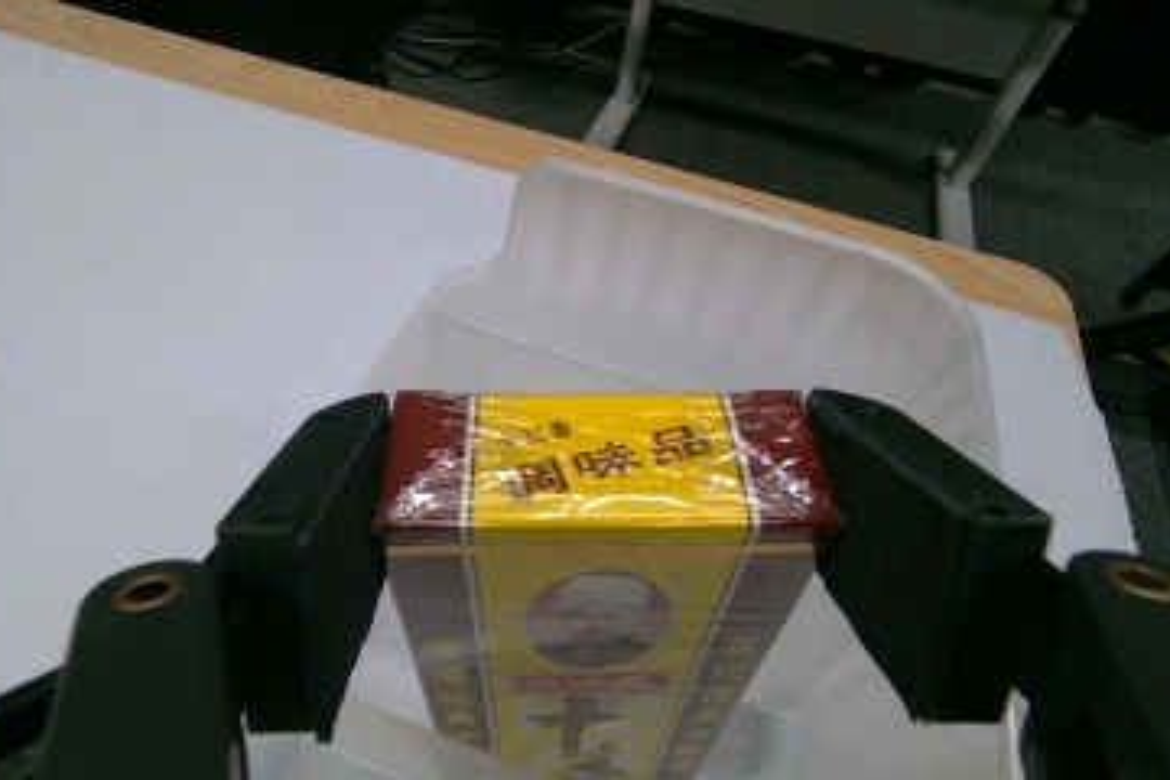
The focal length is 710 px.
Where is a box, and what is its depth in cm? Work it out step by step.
Location: (602, 521)
Endpoints: (391, 585), (804, 585)
Apparent size = 804 - 391 = 413 px
True size ~ 5.2 cm
Depth = focal length * true size / apparent size = 710 * 5.2 / 413 = 8.9 cm
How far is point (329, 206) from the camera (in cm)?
32.2
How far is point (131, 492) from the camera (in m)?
0.226
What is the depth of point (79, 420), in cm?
23.9
